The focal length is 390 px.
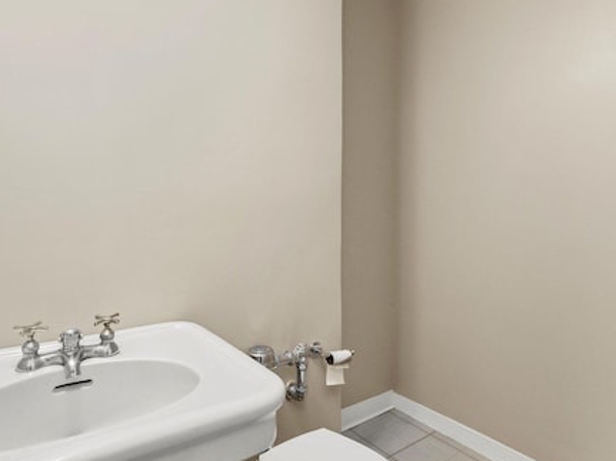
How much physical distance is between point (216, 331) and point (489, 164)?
146 cm

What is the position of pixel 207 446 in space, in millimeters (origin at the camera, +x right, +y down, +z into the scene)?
(-178, 373, 692)

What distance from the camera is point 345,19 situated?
1.99 metres

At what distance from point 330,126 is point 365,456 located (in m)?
1.16

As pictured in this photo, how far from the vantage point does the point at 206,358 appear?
0.94 metres

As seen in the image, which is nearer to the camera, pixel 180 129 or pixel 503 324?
pixel 180 129

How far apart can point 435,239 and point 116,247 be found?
1.62 m

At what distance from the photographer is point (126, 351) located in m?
0.97

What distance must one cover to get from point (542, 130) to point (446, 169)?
46 centimetres

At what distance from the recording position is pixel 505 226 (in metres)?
1.87

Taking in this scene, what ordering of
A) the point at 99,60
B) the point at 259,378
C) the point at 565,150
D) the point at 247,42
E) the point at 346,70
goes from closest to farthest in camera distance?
the point at 259,378 → the point at 99,60 → the point at 247,42 → the point at 565,150 → the point at 346,70

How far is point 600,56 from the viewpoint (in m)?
1.56

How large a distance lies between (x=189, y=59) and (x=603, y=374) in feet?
6.20

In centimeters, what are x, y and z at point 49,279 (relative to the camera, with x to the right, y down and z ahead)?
(-69, 13, 99)

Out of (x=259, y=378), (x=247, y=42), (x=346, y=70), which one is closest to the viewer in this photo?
(x=259, y=378)

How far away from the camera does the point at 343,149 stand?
2044 mm

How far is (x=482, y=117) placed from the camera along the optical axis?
6.29 feet

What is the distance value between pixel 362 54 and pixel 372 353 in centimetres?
163

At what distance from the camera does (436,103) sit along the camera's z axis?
6.85ft

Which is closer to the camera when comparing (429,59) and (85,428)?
(85,428)

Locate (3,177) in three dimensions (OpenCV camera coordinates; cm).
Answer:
(-77, -13, 92)

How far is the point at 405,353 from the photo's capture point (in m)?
2.32

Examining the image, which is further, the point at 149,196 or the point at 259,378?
the point at 149,196
